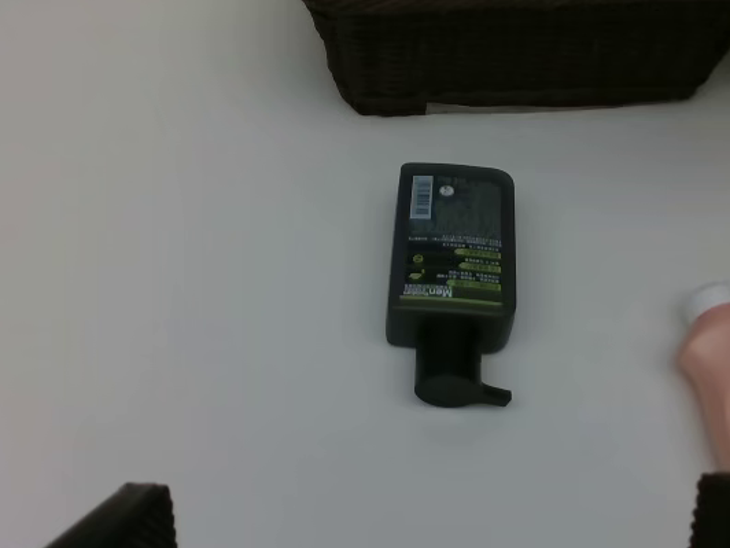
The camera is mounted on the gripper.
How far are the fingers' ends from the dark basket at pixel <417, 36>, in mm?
Around 389 mm.
